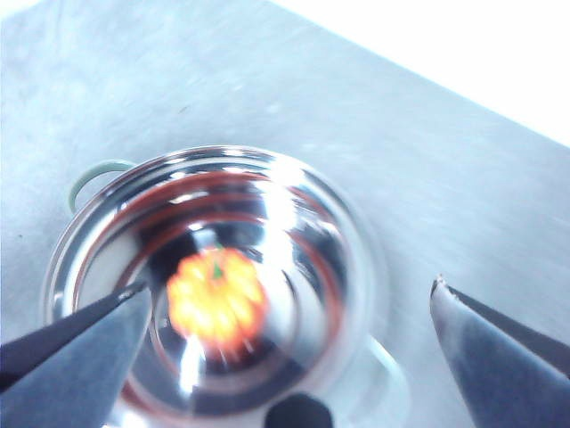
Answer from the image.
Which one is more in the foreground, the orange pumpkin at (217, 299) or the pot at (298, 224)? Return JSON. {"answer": "orange pumpkin"}
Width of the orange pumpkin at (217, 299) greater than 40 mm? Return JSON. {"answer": true}
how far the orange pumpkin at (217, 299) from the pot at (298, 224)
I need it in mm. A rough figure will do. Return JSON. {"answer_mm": 97}
